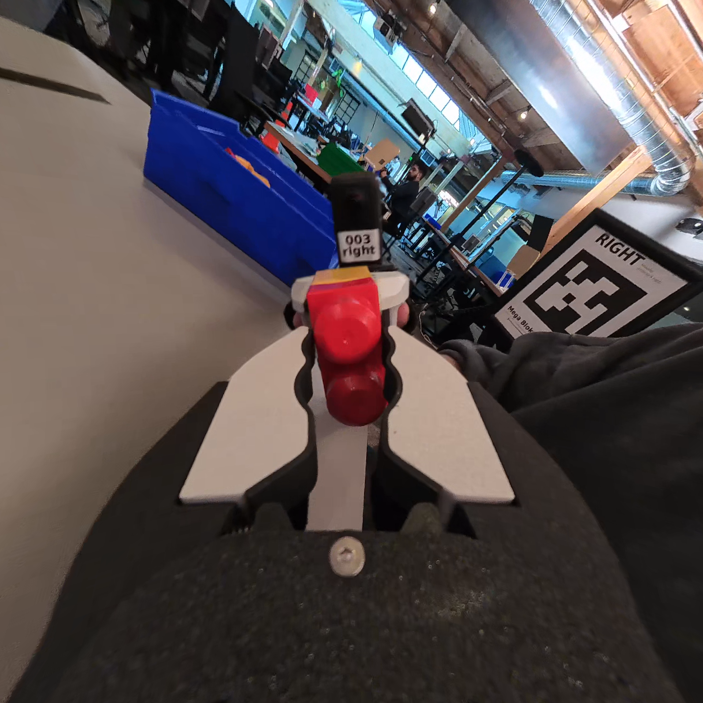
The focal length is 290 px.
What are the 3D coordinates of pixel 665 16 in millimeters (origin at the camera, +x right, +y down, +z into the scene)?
(2733, -2917, 2567)

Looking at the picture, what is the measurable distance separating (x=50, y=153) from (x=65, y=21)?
10.720 ft

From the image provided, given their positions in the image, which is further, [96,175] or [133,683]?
[96,175]

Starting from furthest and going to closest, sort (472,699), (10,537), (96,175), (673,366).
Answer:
(96,175) → (673,366) → (10,537) → (472,699)

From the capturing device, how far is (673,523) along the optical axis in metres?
0.231

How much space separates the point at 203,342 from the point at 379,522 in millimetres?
251

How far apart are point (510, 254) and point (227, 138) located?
12.945 ft

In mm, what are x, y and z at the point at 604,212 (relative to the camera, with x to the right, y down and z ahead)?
(512, -281, 597)

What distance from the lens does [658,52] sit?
2.800 metres

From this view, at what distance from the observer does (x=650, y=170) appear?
3609 millimetres

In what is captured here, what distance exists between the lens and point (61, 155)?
33.0 cm

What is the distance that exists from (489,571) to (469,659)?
1.2 cm

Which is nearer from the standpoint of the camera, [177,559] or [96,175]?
[177,559]

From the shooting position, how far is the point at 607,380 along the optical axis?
32.6 cm

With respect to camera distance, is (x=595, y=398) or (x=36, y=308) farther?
(x=595, y=398)

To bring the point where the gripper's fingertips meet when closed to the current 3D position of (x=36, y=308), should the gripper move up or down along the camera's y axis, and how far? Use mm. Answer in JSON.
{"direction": "up", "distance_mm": 20}

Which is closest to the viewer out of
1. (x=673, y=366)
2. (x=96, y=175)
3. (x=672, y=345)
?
(x=673, y=366)

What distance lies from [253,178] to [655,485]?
522 mm

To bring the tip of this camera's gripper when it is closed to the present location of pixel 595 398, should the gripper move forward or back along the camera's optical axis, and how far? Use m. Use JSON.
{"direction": "forward", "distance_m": 0.181}

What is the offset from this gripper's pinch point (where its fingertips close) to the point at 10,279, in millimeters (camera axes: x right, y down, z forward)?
(-237, -41, 62)

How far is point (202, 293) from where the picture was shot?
1.051 ft

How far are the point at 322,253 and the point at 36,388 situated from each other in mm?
319

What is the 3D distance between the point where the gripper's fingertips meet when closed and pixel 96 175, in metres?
0.405

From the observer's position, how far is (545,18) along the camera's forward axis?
2.573 m

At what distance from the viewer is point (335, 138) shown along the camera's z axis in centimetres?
490.5

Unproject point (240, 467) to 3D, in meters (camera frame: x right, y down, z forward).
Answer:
(-0.025, 0.026, 0.067)

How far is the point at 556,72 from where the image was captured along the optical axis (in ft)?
10.147
